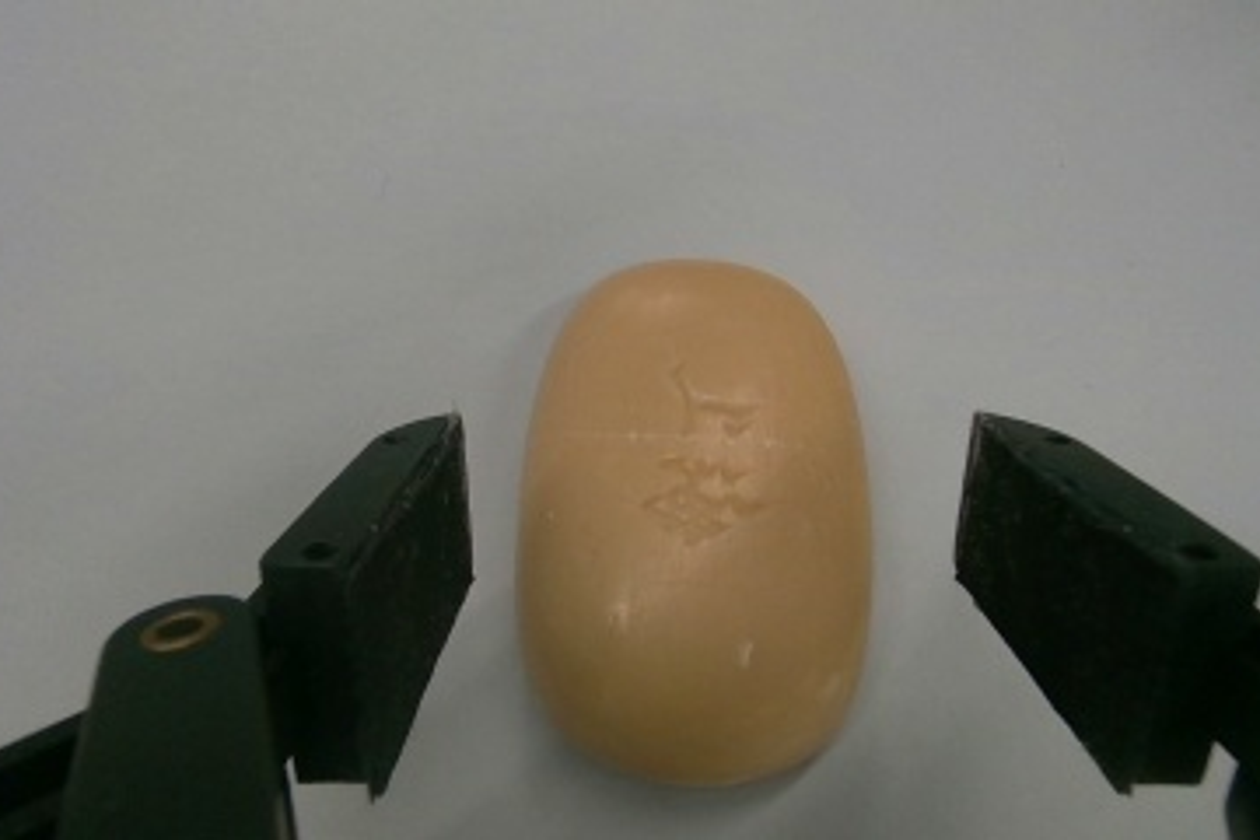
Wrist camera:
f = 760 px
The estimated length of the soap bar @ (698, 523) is 8.8 cm.
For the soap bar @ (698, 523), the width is 5.4 cm.
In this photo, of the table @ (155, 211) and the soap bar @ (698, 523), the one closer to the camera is the soap bar.
